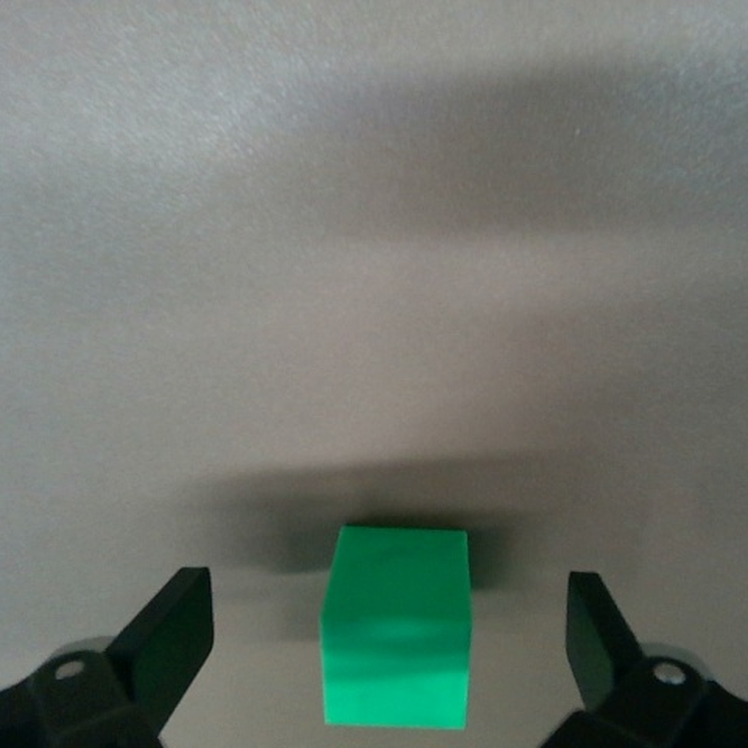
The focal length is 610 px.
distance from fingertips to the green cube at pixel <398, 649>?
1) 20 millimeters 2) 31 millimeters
2) 31 millimeters
